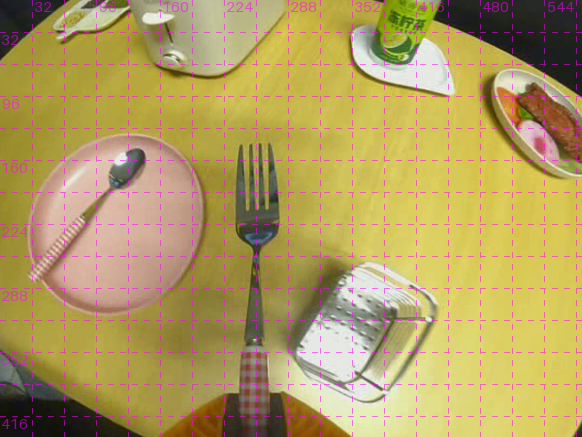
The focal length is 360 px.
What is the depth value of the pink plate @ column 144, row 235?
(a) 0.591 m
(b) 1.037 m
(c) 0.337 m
c
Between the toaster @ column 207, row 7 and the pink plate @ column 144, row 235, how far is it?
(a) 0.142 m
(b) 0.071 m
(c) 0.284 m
c
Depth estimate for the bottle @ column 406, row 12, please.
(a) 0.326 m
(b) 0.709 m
a
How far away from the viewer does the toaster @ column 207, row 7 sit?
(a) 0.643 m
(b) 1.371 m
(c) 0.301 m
c
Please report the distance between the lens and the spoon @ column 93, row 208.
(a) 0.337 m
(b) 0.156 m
a
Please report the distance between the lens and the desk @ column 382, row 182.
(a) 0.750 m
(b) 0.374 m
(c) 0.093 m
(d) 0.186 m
b
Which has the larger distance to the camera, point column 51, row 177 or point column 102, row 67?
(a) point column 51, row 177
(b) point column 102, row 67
b
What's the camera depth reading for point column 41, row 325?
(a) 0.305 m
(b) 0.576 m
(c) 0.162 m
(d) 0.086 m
a
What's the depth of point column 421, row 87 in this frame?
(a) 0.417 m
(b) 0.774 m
a
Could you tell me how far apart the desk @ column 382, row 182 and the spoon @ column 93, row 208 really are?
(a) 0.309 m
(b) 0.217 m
a
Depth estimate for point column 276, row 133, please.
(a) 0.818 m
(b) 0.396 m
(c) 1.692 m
b
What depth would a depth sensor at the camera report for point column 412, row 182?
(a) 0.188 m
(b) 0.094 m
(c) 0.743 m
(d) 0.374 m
d
